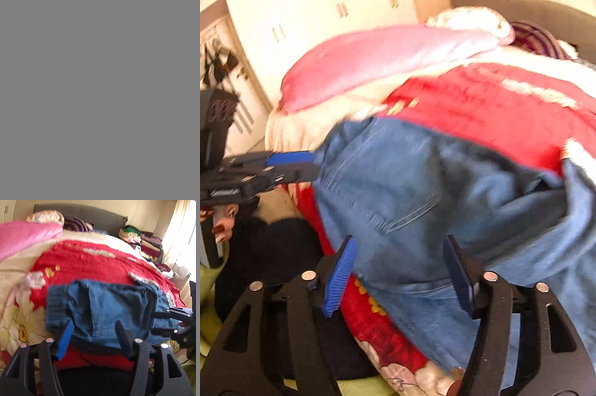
Would you say the red floral blanket at (x=89, y=262) lies more than 75 cm from where the camera is? Format: JSON
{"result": false}
Which one's further back, pixel (x=154, y=261) or pixel (x=44, y=321)? Format: JSON
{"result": "pixel (x=154, y=261)"}
Estimate how far from the lens pixel (x=92, y=341) is. Measure in cm. Roughly is fine. Format: JSON
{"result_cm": 13}
